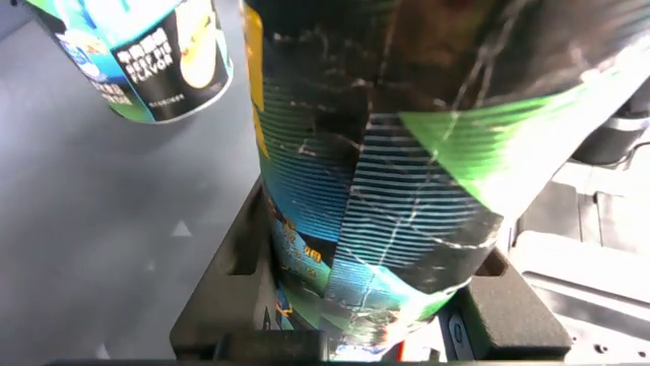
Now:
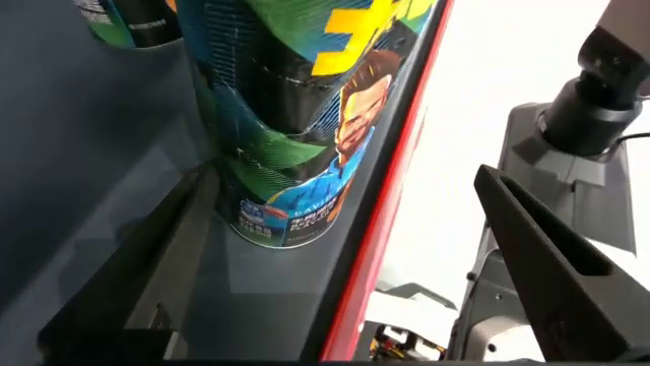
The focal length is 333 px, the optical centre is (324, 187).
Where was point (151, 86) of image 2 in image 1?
[169, 152]
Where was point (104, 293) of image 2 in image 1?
on the gripper
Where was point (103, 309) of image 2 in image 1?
on the gripper
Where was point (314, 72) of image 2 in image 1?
moved
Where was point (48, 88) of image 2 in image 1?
[64, 166]
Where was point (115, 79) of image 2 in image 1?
[131, 148]
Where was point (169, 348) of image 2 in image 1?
on the gripper
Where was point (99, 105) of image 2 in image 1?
[117, 178]
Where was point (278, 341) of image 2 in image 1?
out of view
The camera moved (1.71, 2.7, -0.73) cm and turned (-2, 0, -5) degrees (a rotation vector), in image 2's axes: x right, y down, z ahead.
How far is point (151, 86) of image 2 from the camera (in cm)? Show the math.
Match in image 1: (169, 152)
Lens distortion: small
With the camera's turn undone = (169, 152) rotated by (2, 0, 5) degrees = (172, 127)
Shift in y = 127 − 86 = 41 px
Pixels from centre = 127 − 187 = -60 px
Depth = (focal length × move down − pixels from centre × move ahead) / shift = (333 × 2.7 − (-60) × (-0.73)) / 41 = (899.1 − 43.8) / 41 = 855.3 / 41 = 20.9 cm
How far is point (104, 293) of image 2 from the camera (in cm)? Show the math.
Match in image 1: it moves with the camera, so can't triangulate
Estimated depth ≈ 7.2 cm
